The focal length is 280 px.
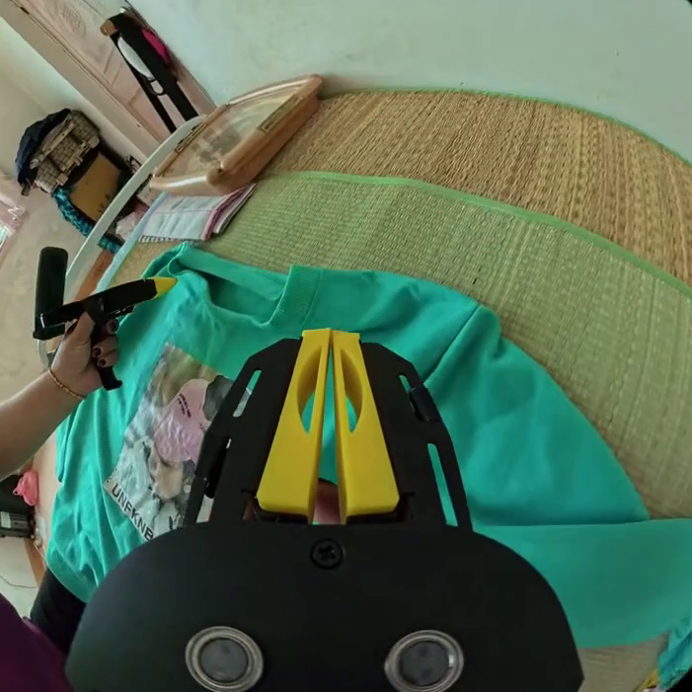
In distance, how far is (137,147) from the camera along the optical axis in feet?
3.228

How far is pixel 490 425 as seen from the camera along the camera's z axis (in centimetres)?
15.4

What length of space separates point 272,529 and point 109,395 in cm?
43.3

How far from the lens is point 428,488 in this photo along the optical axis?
0.063m

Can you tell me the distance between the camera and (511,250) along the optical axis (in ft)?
0.659

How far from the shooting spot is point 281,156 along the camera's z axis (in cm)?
36.9

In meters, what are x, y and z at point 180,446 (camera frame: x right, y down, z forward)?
(-0.168, 0.104, 0.243)

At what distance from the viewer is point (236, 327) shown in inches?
10.51

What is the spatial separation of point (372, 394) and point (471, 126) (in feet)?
1.185

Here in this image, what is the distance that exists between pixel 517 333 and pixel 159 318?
16.06 inches

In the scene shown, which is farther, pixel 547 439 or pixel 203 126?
pixel 203 126

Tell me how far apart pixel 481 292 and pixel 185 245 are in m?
0.383

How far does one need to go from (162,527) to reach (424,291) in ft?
1.125

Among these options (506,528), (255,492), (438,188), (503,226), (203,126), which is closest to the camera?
(255,492)

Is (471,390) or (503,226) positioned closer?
(471,390)

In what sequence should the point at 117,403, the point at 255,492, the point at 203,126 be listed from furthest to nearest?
the point at 203,126
the point at 117,403
the point at 255,492

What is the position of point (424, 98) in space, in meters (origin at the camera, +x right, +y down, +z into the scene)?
(0.125, -0.367, 0.308)

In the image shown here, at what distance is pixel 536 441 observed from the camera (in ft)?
0.474

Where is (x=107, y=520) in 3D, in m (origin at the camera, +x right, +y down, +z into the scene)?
(-0.313, 0.236, 0.239)

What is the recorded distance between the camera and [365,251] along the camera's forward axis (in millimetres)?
248

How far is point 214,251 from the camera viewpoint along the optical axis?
1.111ft

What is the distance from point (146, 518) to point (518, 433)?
1.197ft

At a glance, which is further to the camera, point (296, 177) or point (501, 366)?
point (296, 177)
